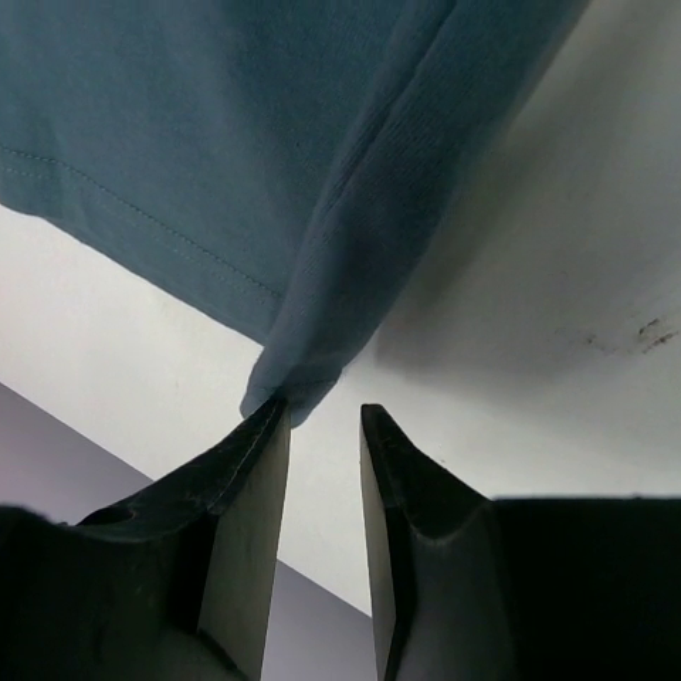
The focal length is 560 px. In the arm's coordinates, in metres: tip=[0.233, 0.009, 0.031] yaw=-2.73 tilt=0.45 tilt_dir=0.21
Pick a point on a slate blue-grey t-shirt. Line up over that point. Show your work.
Slate blue-grey t-shirt: at (260, 155)
Spot straight below the gripper: (342, 385)
Error right in the image ~ -0.022 m
Error up in the image ~ 0.061 m
Image right, in the arm's axes = (cos(yaw), sin(yaw)) = (cos(-2.73), sin(-2.73)) = (-0.916, -0.400)
Image up, in the arm's axes = (-sin(yaw), cos(yaw)) = (0.400, -0.916)
Move = error right * image right + error up * image up = -0.022 * (-0.916, -0.400) + 0.061 * (0.400, -0.916) = (0.045, -0.047) m
New position = tip + move = (0.233, 0.009) + (0.045, -0.047) = (0.278, -0.038) m
Length of the move = sqrt(0.045**2 + (-0.047)**2) = 0.065 m
Lined up before the move (within 0.02 m)? 0.065 >= 0.02, so no
